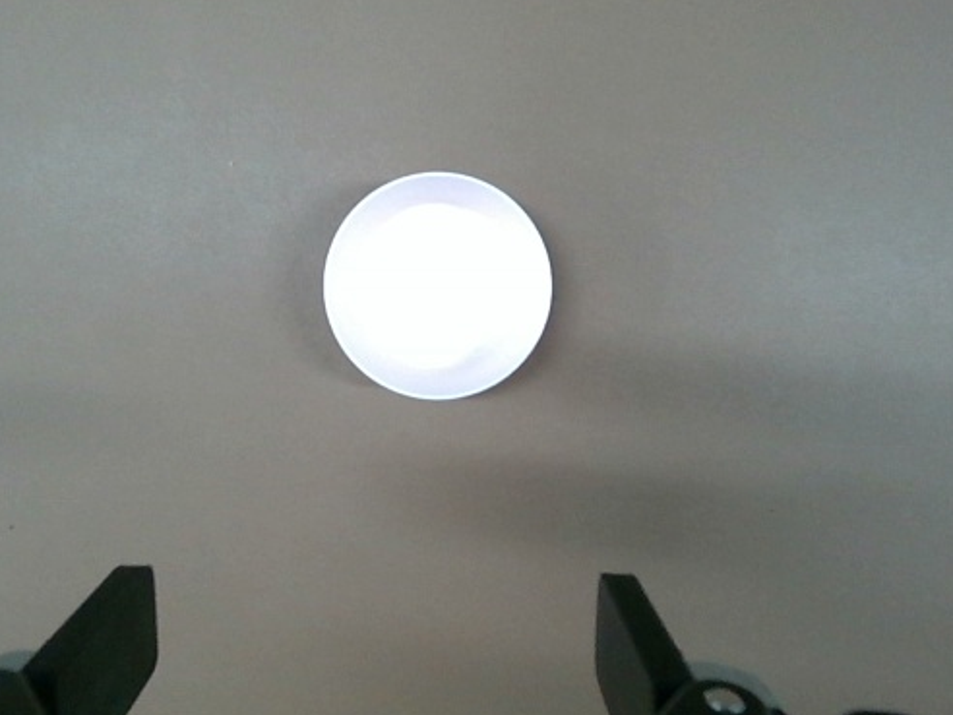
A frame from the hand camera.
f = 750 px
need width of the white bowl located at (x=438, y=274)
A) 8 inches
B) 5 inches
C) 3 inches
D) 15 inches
B
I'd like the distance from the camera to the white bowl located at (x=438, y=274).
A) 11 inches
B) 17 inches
B
